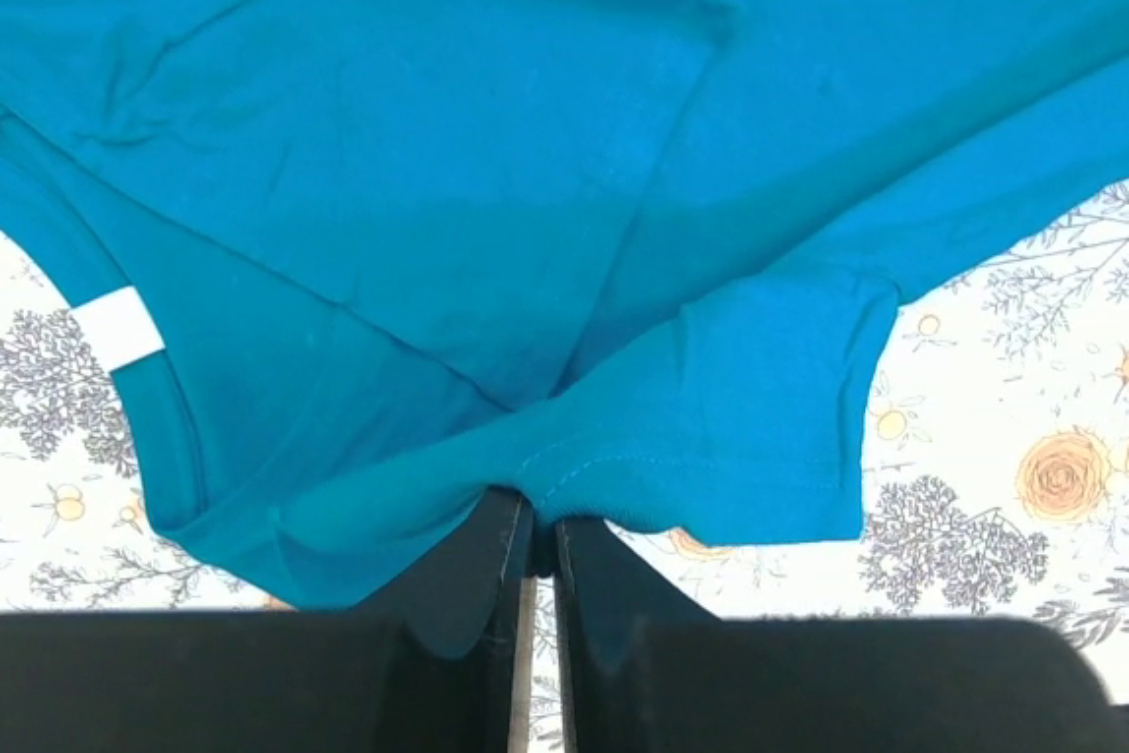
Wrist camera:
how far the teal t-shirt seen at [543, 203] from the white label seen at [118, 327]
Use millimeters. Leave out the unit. 164
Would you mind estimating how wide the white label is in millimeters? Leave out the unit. 25
